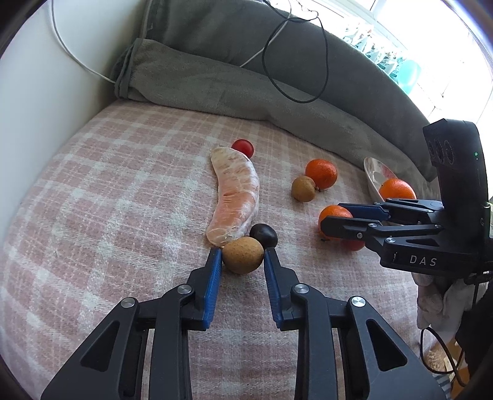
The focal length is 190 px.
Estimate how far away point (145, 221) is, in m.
0.129
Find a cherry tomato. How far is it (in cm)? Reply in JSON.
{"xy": [243, 146], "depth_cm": 19.9}
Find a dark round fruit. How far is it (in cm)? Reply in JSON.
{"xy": [262, 232], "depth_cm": 14.4}
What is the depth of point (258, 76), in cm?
24.6
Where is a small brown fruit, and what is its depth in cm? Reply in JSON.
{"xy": [303, 185], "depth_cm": 18.5}
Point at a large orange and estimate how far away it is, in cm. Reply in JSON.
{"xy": [322, 171], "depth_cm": 20.5}
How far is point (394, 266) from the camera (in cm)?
8.6
